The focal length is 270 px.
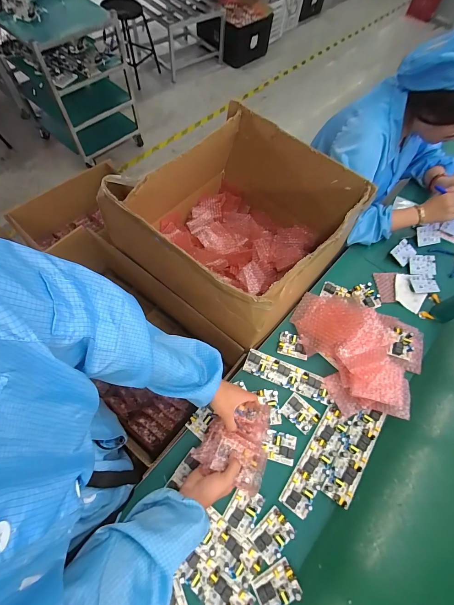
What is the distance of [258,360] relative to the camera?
2.339 feet

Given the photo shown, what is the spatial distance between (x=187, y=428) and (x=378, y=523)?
1.536 feet

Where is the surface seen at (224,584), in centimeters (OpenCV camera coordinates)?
(-0.5, 54.2, 50.5)

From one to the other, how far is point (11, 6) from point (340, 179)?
6.731 feet

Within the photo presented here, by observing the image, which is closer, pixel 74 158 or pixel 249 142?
pixel 249 142

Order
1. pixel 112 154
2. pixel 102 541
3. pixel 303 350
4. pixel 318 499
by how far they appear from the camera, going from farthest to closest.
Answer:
pixel 112 154
pixel 303 350
pixel 318 499
pixel 102 541

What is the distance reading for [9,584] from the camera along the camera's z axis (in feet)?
0.791

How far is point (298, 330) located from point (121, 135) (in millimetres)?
2177

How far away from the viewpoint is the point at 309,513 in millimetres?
578

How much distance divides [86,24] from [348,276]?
1.953m

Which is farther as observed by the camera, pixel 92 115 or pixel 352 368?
pixel 92 115

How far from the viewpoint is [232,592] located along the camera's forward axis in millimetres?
503

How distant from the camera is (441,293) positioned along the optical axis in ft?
2.772

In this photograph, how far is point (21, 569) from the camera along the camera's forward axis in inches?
9.99

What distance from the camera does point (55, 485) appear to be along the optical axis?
9.72 inches

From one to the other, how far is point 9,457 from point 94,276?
22.1 centimetres

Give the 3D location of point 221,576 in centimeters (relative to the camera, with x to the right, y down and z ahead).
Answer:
(-1.0, 53.3, 51.1)

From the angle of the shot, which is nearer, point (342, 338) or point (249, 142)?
point (342, 338)

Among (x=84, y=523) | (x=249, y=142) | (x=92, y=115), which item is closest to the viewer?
(x=84, y=523)

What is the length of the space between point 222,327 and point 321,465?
0.406 meters

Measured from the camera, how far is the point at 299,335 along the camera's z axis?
2.448ft

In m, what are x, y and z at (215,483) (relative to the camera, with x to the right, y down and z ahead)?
(-0.019, 0.316, 0.465)

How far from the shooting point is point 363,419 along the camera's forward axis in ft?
2.154
